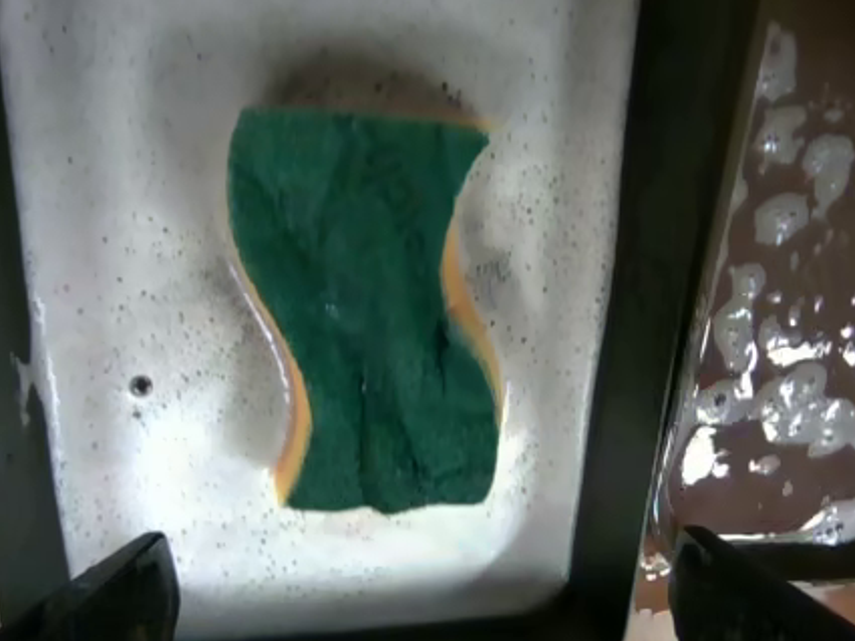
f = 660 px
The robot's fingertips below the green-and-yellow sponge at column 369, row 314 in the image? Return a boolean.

True

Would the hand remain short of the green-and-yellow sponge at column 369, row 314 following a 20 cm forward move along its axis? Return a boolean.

False

